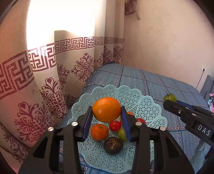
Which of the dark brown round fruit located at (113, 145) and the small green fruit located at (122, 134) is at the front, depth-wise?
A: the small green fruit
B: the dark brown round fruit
B
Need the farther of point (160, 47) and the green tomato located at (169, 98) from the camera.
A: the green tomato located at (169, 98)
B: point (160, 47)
B
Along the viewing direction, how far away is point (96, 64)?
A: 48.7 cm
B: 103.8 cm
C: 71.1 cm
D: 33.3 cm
A
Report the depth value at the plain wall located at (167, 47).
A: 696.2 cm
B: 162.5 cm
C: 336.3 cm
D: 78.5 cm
D
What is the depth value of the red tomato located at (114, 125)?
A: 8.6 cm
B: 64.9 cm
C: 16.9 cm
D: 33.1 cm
C
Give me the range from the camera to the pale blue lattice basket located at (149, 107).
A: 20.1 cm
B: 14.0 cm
A
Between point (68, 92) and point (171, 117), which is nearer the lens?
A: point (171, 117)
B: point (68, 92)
A
